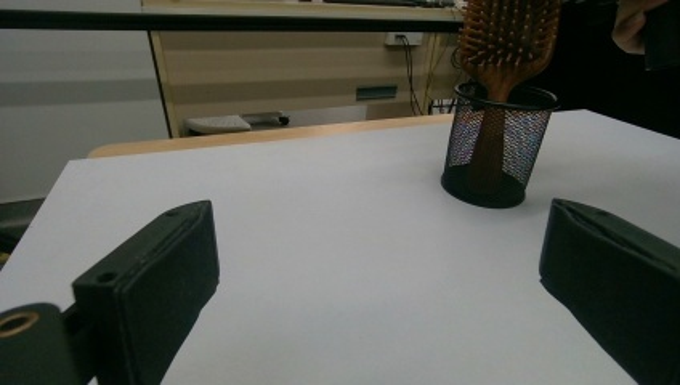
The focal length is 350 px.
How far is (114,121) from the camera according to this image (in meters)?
1.226

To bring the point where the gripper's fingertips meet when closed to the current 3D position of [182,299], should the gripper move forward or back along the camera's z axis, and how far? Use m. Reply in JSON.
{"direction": "back", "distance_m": 0.039}

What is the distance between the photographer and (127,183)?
0.329 meters

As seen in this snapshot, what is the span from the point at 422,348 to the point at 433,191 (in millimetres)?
186

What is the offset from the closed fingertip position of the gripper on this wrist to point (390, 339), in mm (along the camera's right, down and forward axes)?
(18, 76, 82)

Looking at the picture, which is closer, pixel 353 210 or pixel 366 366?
pixel 366 366

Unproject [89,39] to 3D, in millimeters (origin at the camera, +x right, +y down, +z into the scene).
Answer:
(-797, -487, 1099)

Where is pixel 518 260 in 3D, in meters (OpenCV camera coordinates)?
(0.135, 0.052, 0.259)

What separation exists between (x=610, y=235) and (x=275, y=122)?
7.111 feet

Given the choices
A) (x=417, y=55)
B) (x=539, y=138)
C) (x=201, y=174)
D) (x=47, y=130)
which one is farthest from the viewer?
(x=417, y=55)

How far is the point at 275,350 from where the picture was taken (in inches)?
7.27

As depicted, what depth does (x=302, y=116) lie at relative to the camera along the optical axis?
2139 millimetres

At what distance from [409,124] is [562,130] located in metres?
0.232

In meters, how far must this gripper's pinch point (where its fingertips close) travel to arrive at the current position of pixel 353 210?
0.196

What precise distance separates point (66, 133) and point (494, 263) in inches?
55.99

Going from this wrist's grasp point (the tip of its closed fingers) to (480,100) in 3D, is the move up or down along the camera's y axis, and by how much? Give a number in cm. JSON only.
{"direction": "up", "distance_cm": 8.3}

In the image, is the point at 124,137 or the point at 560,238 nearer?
the point at 560,238

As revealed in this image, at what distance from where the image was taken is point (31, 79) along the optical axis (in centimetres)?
108.5

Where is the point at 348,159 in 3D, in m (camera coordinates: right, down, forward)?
(0.012, -0.037, 0.404)

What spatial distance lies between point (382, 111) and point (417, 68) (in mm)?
254

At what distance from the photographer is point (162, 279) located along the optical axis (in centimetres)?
6.7

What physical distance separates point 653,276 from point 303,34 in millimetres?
1468

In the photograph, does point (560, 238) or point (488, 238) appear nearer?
point (560, 238)

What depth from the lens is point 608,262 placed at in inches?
2.84

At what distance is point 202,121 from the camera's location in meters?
1.835

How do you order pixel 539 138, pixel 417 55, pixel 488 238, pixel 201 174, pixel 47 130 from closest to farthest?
pixel 488 238 → pixel 539 138 → pixel 201 174 → pixel 47 130 → pixel 417 55

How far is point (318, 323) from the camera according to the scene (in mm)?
202
